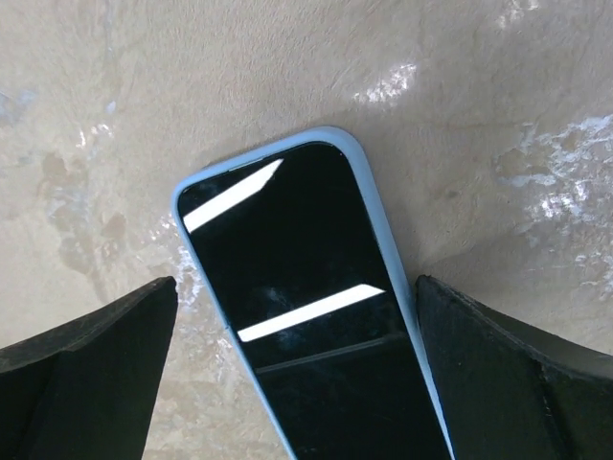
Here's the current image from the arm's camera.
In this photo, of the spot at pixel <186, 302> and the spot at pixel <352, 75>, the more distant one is the spot at pixel <186, 302>.
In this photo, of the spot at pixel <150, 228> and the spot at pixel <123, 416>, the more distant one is the spot at pixel <150, 228>.
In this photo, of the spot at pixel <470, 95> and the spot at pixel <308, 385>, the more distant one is the spot at pixel <308, 385>.
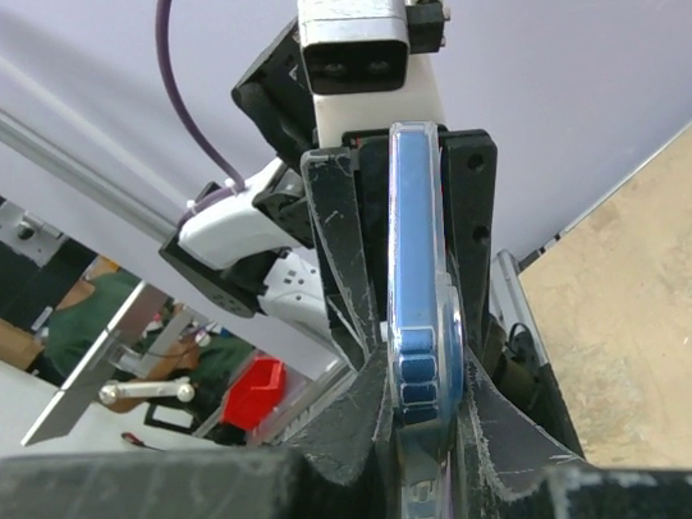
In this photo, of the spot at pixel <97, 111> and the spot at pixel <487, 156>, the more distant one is the spot at pixel <97, 111>.
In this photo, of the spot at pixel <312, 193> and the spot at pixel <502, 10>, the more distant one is the spot at pixel <502, 10>.
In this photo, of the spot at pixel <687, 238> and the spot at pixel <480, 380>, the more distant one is the spot at pixel <687, 238>.
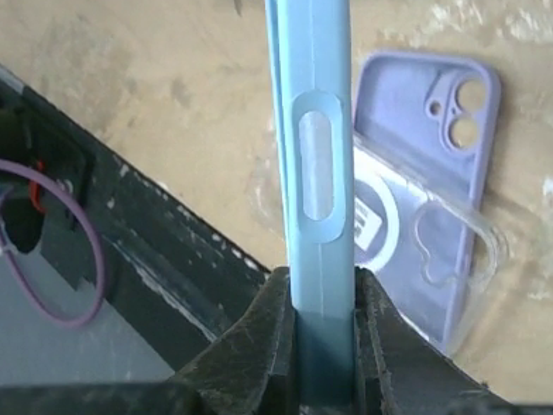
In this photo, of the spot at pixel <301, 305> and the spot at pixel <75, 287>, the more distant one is the spot at pixel <75, 287>.
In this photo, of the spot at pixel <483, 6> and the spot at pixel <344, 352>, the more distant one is the spot at pixel <483, 6>.
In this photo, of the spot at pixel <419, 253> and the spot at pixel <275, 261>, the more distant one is the spot at pixel <275, 261>.
